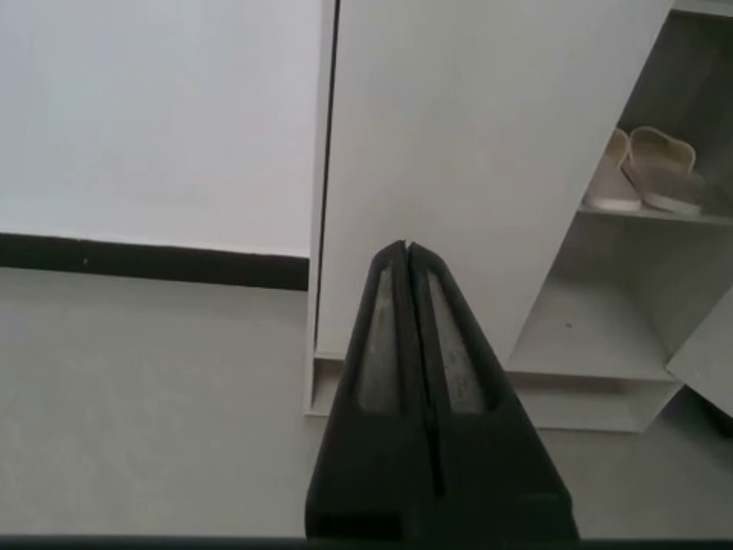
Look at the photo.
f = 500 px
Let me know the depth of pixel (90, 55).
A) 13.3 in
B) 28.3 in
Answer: B) 28.3 in
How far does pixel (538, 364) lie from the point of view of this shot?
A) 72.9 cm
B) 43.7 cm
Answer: A) 72.9 cm
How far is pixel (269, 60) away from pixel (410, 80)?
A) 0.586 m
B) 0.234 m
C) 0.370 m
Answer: C) 0.370 m
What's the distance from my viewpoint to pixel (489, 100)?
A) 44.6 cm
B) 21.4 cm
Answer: A) 44.6 cm
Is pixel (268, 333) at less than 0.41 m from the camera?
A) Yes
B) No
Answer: B) No
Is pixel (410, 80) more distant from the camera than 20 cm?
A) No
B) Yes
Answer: B) Yes
